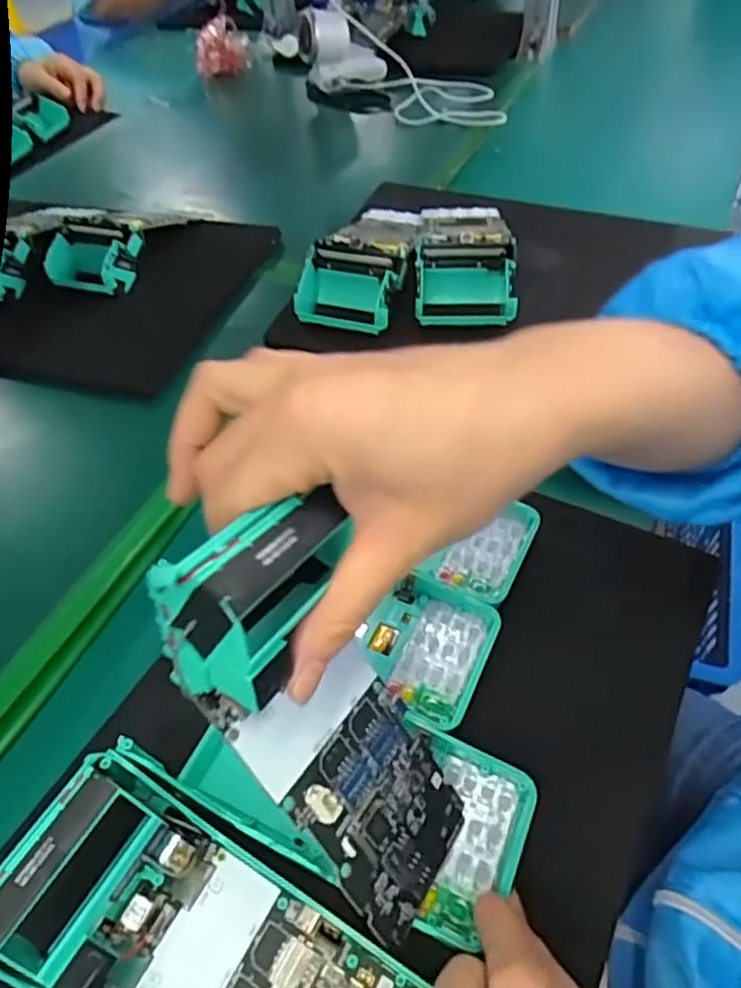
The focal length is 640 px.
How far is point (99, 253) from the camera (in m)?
0.53
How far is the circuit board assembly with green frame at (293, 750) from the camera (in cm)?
23.3
